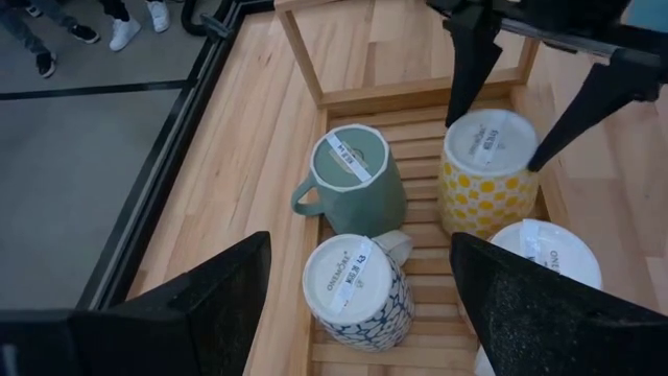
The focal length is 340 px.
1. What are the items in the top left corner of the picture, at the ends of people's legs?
They are shoes.
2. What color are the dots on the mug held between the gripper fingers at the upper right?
The dots are yellow.
3. Along the viewing direction, how far away is the spot at (315,126)?
I'd say 0.44m.
4. Depth reading at the spot seen at (419,119)?
Somewhere near 0.43m.
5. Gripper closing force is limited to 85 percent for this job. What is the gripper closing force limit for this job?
The gripper closing force limit is 85 percent.
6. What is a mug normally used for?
A mug is normally used for drinking hot drinks such as coffee or tea.
